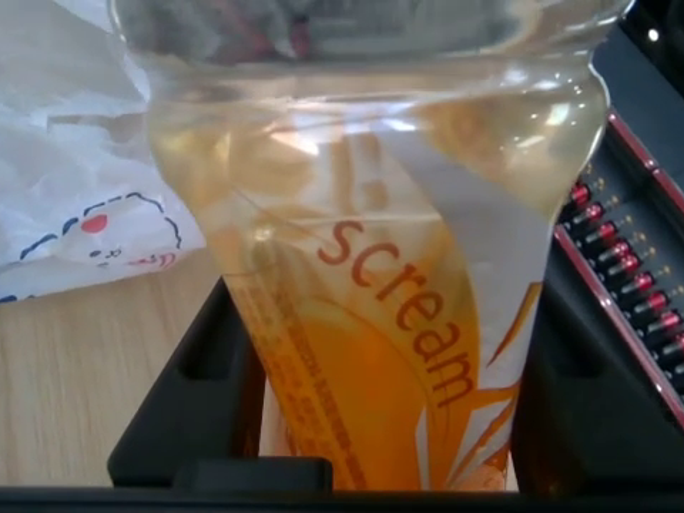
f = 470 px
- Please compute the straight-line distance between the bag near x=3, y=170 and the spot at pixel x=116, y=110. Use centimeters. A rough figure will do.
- About 16 cm
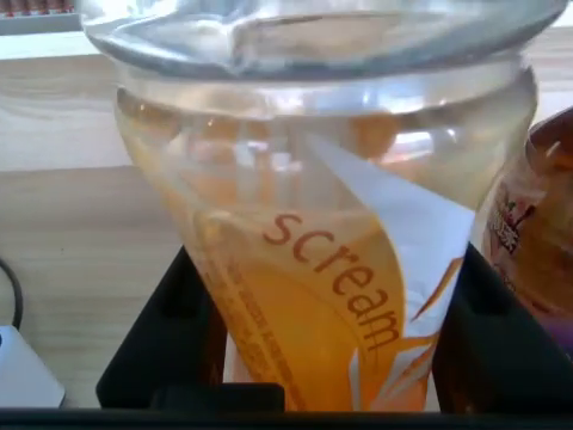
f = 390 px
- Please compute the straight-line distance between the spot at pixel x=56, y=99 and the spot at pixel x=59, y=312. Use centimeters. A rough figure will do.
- About 26 cm
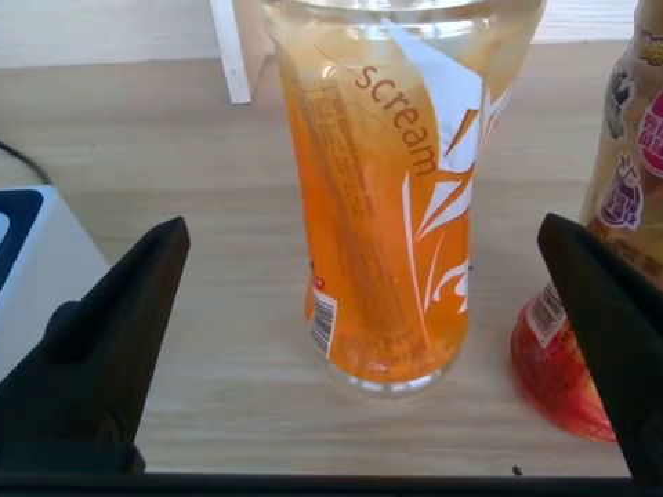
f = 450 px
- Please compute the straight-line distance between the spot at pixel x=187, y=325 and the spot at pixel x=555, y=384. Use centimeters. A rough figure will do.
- About 16 cm
